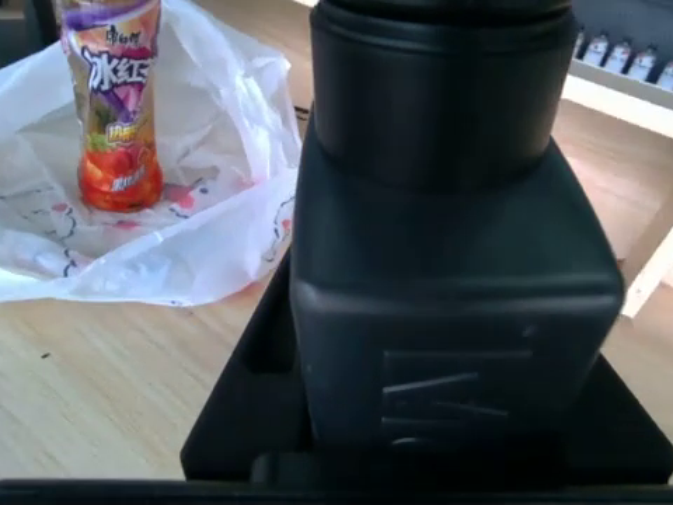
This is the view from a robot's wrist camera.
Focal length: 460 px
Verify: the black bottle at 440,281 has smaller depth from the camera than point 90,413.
yes

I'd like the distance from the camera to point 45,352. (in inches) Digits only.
10.5

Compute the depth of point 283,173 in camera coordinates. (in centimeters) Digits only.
37.0

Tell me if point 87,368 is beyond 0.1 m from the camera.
yes

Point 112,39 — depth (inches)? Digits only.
12.0

